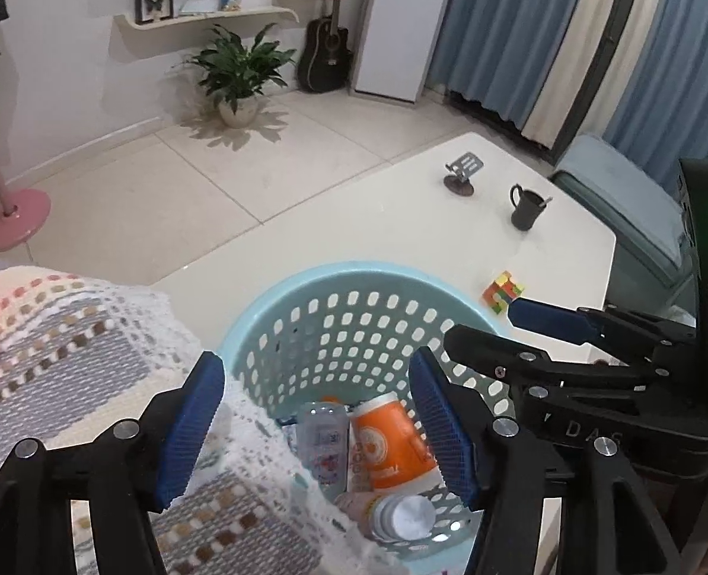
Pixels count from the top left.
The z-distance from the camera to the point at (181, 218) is 121.0 cm.
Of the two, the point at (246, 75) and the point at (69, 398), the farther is the point at (246, 75).
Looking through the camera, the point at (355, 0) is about 188.7 cm away.
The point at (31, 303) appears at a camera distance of 15.0 cm.
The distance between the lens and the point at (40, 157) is 109.0 cm.
